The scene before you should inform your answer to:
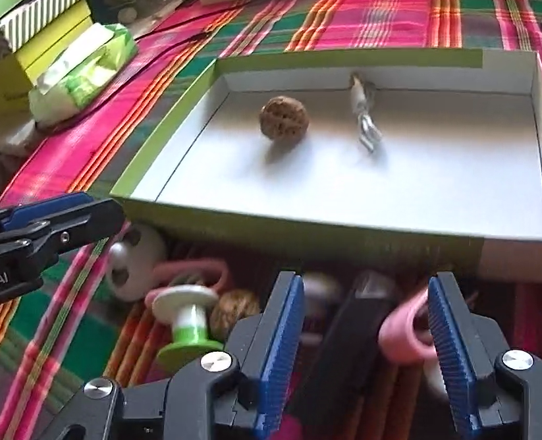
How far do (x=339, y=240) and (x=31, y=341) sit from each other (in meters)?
0.217

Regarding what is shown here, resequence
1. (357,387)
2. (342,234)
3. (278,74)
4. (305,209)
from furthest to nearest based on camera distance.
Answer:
1. (278,74)
2. (305,209)
3. (342,234)
4. (357,387)

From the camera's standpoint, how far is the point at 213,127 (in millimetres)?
301

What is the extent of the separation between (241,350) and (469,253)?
0.348 feet

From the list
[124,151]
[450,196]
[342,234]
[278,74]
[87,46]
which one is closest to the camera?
[342,234]

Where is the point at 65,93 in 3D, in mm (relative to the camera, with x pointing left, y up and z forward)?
(228, 126, 383)

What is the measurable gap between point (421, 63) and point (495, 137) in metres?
0.071

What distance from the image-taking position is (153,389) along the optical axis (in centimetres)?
8.4

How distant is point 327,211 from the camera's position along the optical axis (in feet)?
0.713

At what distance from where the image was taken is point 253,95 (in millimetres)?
311

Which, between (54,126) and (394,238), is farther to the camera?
(54,126)

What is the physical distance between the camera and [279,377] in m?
0.089

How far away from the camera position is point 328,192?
225 mm

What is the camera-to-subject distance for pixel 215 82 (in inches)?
12.04

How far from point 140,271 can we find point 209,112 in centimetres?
14.3

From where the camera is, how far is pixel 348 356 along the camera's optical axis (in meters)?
0.142

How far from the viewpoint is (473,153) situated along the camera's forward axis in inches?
8.21

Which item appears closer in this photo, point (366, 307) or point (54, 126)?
point (366, 307)

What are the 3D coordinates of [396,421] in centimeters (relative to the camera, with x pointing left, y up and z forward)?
(-4.6, -8.2, 14.3)

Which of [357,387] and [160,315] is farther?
[160,315]

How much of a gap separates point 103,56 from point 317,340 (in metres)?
0.408

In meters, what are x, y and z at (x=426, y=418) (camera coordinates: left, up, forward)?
(-0.057, -0.080, 0.139)

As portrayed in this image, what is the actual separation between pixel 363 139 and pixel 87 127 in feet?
0.958
